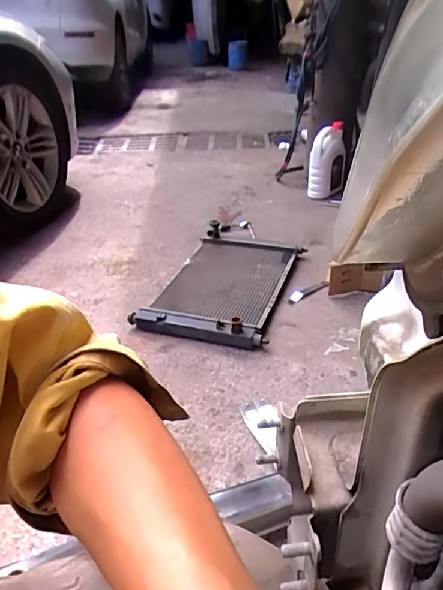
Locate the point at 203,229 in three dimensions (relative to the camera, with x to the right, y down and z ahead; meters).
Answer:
(-0.072, -0.266, 1.925)

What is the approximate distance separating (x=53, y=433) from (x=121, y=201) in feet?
7.512

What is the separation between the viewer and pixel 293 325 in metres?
1.423

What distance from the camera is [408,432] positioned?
23.2 centimetres

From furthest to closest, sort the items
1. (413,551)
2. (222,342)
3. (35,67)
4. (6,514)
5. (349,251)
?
(35,67), (222,342), (6,514), (413,551), (349,251)

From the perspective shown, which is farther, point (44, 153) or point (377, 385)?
point (44, 153)

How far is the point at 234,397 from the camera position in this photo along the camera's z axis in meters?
1.152

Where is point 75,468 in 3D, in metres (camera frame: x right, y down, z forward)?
(-0.072, 0.086, 0.232)

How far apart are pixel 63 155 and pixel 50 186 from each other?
151mm

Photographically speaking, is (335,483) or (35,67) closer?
(335,483)

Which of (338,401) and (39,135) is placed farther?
(39,135)

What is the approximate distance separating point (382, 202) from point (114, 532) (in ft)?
0.550

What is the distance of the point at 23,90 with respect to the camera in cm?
180.2

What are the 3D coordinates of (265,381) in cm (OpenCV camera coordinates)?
(11.6, 22.7, 124.0)

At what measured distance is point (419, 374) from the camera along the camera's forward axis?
20.6 centimetres

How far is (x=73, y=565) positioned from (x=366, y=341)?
1.069ft

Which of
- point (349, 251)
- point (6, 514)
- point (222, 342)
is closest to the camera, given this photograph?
point (349, 251)

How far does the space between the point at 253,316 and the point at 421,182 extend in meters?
1.245

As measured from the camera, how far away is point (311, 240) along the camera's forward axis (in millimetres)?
2081

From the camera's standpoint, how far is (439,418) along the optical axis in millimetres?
211

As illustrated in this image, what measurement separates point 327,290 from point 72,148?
1453 mm

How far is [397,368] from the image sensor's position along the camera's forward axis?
21.3cm

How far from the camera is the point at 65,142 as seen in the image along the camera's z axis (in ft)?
6.888
